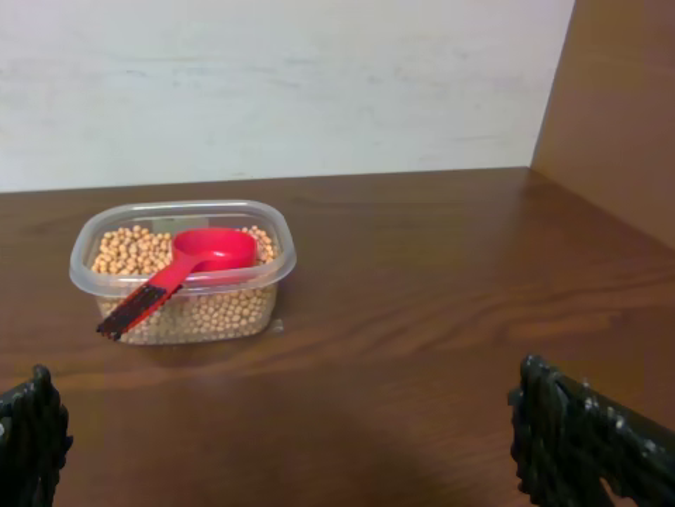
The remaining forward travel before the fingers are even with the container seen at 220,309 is 20.4 cm.
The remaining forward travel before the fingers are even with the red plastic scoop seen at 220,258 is 24.1 cm.
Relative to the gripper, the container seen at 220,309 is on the left.
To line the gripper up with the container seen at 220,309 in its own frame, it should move 4.3 cm left and 10.0 cm down.
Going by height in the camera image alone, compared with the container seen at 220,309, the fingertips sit lower.
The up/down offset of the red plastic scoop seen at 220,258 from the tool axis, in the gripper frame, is 7.8 cm down.
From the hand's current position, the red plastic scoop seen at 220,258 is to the left.
